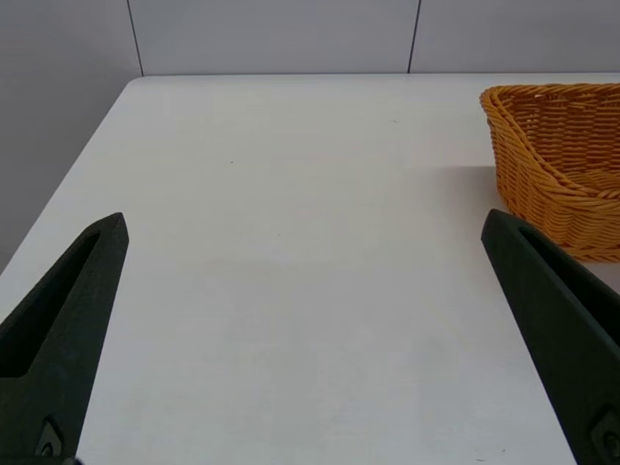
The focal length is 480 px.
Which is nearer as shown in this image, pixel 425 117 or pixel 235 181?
pixel 235 181

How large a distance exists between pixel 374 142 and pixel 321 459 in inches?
15.10

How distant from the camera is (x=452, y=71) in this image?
2.372 ft

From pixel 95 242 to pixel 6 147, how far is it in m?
0.791

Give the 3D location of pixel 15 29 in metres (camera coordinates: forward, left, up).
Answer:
(0.625, 0.404, 0.279)

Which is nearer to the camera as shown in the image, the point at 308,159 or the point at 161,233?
the point at 161,233

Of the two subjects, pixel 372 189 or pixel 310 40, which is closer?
pixel 372 189

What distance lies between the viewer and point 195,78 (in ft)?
2.262

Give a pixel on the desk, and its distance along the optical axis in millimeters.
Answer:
(270,306), 365 millimeters

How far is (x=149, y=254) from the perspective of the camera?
1.323ft

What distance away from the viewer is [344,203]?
18.50 inches

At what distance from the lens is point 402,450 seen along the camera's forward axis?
11.11 inches

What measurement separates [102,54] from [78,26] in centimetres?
4.5

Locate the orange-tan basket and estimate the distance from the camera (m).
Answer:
[615,166], 0.523 m

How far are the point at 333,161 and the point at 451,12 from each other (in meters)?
0.308

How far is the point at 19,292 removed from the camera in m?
0.362

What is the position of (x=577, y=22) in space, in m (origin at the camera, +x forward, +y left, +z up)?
(0.683, -0.366, 0.289)

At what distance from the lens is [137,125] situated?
1.901 feet

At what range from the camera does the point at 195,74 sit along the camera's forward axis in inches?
27.45
